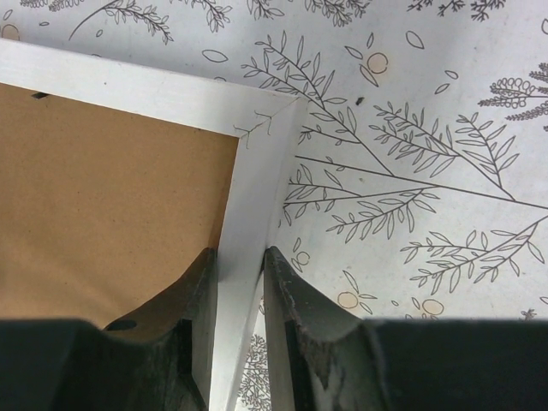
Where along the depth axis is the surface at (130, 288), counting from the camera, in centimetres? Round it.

16 cm.

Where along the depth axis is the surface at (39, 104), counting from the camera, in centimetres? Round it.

15 cm.

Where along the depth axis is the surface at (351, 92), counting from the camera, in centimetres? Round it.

15 cm.

